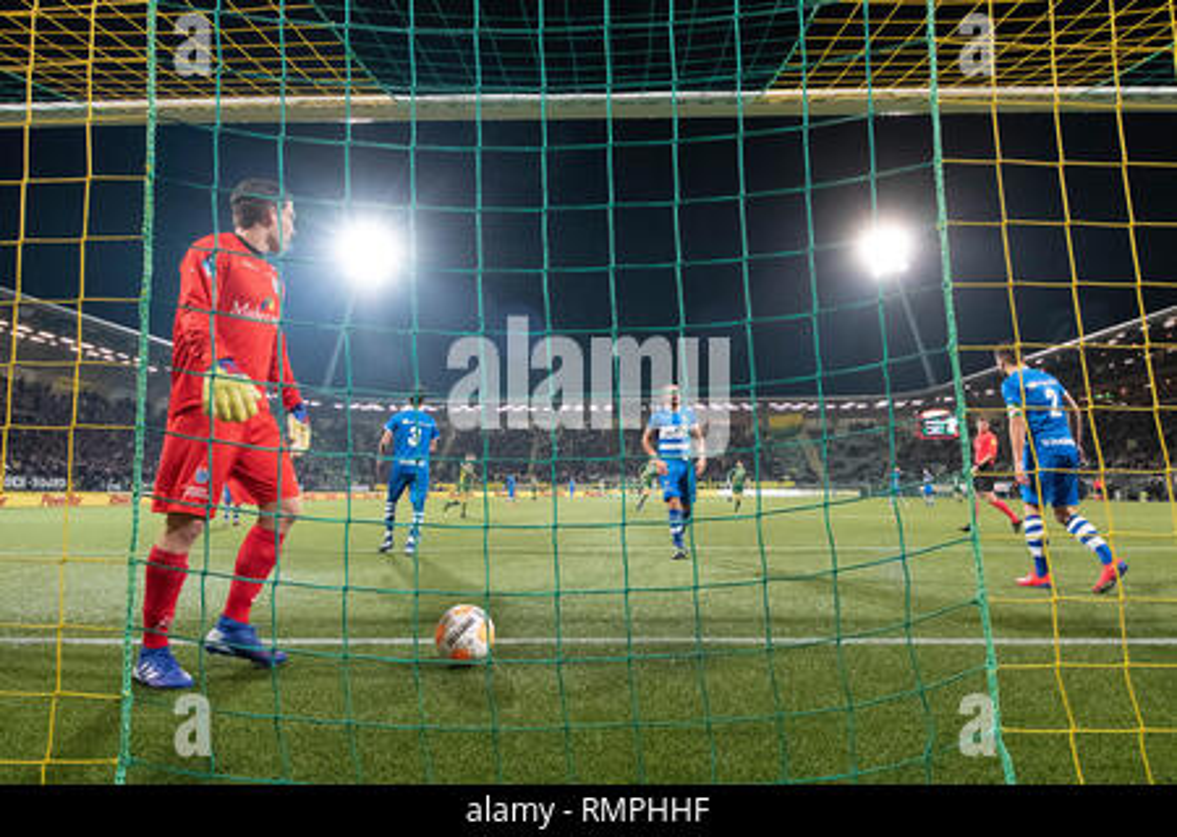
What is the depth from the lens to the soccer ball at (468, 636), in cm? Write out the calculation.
Opposite edges: (434, 633), (495, 633)
Physical size across the line of sight ≈ 29.3 cm
Apparent size = 495 - 434 = 61 px
Focal length ≈ 660 px
Depth = focal length · physical size / apparent size = 660 · 29.3 / 61 = 317.0 cm
